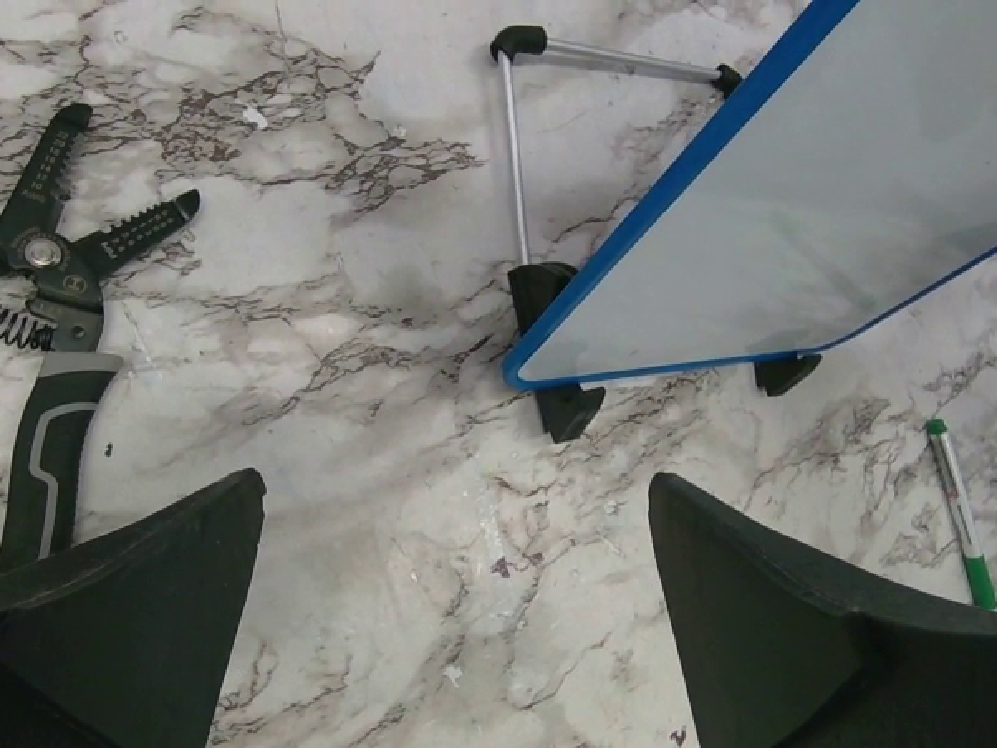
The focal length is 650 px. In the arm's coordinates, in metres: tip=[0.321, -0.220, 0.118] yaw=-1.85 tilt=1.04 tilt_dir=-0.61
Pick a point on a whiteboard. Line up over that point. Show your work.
Whiteboard: at (840, 189)
Where the gripper would land: (331, 477)
Error right in the image: about 0.108 m
Error up in the image: about 0.082 m
Image right, in the arm's axes = (cos(yaw), sin(yaw)) = (cos(-1.85), sin(-1.85)) = (-0.276, -0.961)
Image up, in the arm's axes = (-sin(yaw), cos(yaw)) = (0.961, -0.276)
Move = error right * image right + error up * image up = 0.108 * (-0.276, -0.961) + 0.082 * (0.961, -0.276) = (0.049, -0.126) m
Target = tip + move = (0.321, -0.220) + (0.049, -0.126) = (0.370, -0.346) m
Distance to move = sqrt(0.049^2 + (-0.126)^2) = 0.135 m
Lined up to begin with (within 0.02 m)? 0.135 >= 0.02, so no
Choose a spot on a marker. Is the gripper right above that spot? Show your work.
Marker: at (936, 431)
Where the gripper would land: (331, 477)
Error right in the image: about 0.397 m
Error up in the image: about 0.023 m
Image right, in the arm's axes = (cos(yaw), sin(yaw)) = (cos(-1.85), sin(-1.85)) = (-0.276, -0.961)
Image up, in the arm's axes = (-sin(yaw), cos(yaw)) = (0.961, -0.276)
Move = error right * image right + error up * image up = 0.397 * (-0.276, -0.961) + 0.023 * (0.961, -0.276) = (-0.087, -0.388) m
Target = tip + move = (0.321, -0.220) + (-0.087, -0.388) = (0.234, -0.608) m
Distance to move = sqrt((-0.087)^2 + (-0.388)^2) = 0.398 m
Lined up (within 0.02 m)? 0.398 >= 0.02, so no
